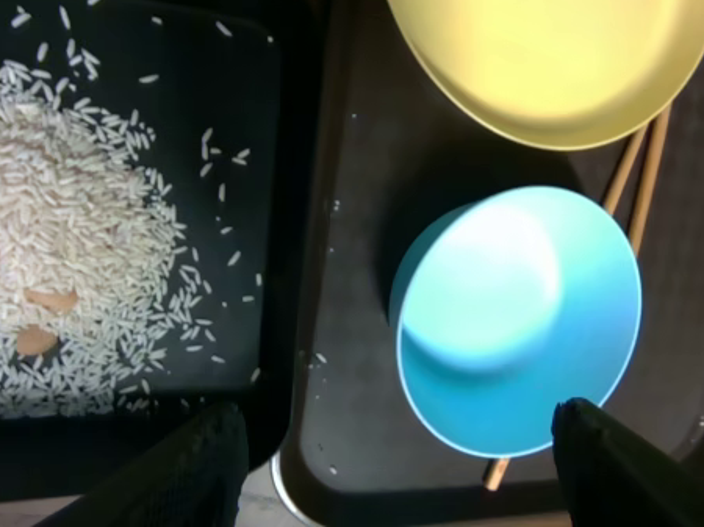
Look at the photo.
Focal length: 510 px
From this photo, how wide is the light blue bowl at pixel (x=515, y=294), in inches? It measures about 4.5 in.
How much distance lies between the light blue bowl at pixel (x=515, y=294) and the black tray at pixel (x=412, y=161), point to point, in inches? About 3.4 in, straight-line.
